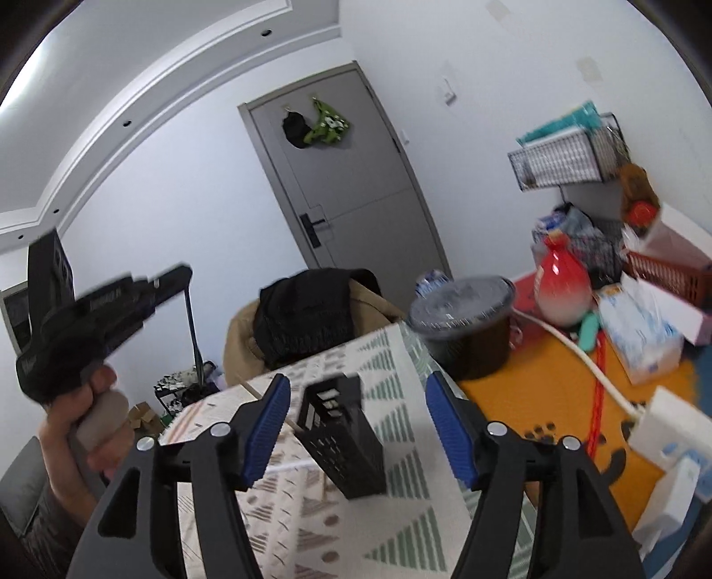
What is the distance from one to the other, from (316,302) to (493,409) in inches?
19.96

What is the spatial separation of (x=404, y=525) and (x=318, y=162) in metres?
1.813

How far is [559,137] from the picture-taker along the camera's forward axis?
320mm

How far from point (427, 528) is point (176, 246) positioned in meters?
2.112

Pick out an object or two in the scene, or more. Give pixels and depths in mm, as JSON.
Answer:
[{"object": "black lidded pot", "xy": [463, 325], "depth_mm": 309}]

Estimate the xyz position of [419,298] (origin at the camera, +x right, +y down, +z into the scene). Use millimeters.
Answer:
(101, -10, 426)

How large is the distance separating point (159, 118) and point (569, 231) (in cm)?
244.8

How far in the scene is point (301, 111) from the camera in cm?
146.2

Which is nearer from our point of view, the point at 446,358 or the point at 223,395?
the point at 446,358

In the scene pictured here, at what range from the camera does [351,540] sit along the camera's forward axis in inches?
7.69

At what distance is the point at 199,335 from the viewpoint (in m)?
1.863

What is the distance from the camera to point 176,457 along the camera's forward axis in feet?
0.216

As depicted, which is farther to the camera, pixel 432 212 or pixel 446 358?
pixel 432 212

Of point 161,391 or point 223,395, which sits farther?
point 161,391

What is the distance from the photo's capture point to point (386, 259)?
1.813 metres

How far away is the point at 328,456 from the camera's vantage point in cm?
22.2

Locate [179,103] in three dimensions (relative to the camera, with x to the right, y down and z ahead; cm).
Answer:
(-129.3, -147.5, 126.9)

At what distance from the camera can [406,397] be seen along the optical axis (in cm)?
37.1
